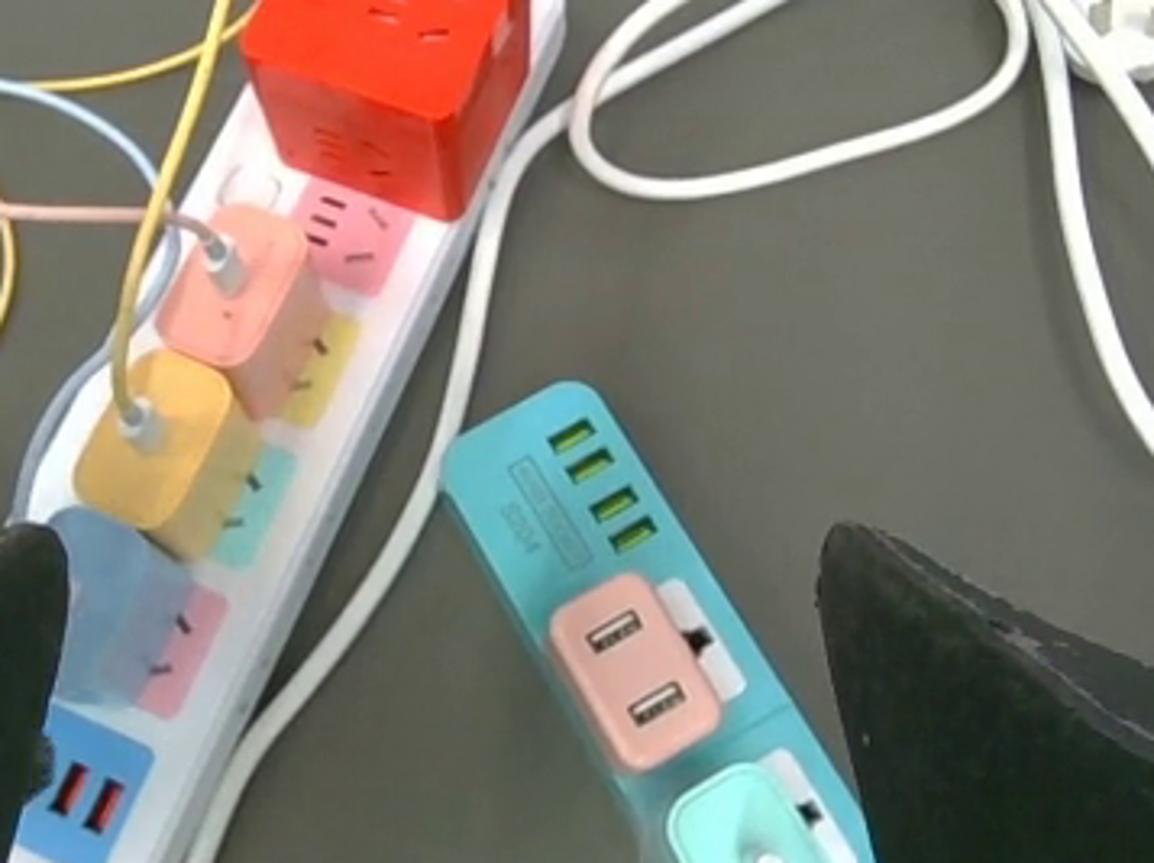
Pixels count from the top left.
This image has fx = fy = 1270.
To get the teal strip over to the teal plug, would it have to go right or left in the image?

right

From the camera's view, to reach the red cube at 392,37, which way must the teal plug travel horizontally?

left

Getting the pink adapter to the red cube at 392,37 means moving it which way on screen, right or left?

left

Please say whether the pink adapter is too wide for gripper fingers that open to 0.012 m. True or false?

true

